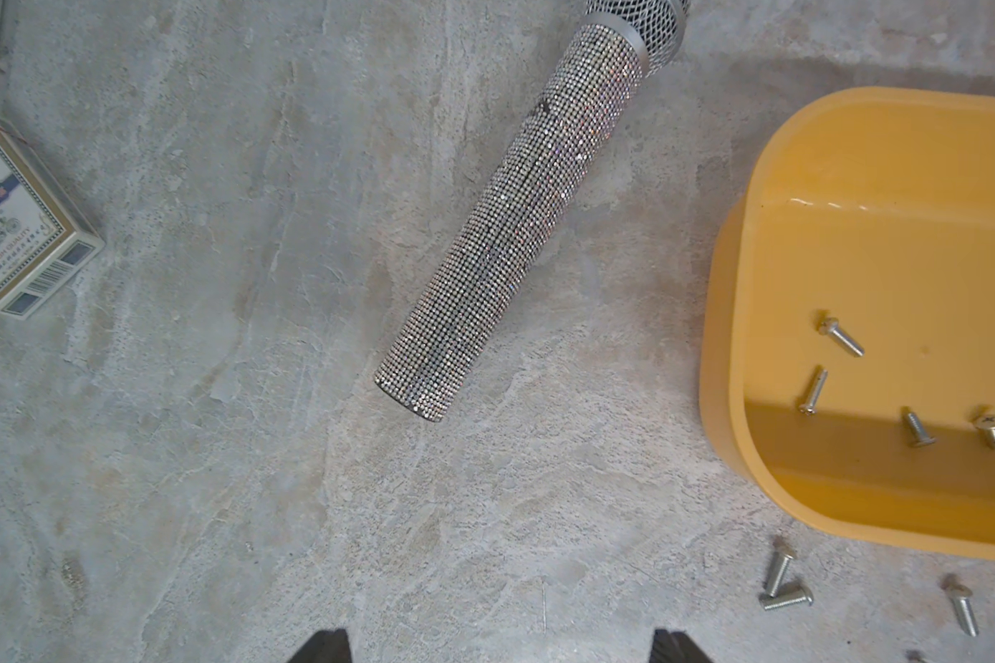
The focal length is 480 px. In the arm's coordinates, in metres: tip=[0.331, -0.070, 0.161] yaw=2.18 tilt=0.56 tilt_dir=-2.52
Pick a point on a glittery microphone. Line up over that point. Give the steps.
Glittery microphone: at (526, 185)
Going straight down, the gripper lands at: (506, 508)
Offset right in the picture ≈ 0.010 m
Offset up in the picture ≈ 0.139 m
Picture right, in the arm's axes = (cos(yaw), sin(yaw)) = (cos(2.18), sin(2.18)) = (-0.572, 0.820)
Picture up, in the arm's axes = (-sin(yaw), cos(yaw)) = (-0.820, -0.572)
Move = offset right × picture right + offset up × picture up = 0.010 × (-0.572, 0.820) + 0.139 × (-0.820, -0.572) = (-0.120, -0.071) m
Target = tip + move = (0.331, -0.070) + (-0.120, -0.071) = (0.211, -0.141) m
Length of the move = √((-0.120)² + (-0.071)²) = 0.139 m
Already lined up (within 0.02 m)? 0.139 ≥ 0.02, so no
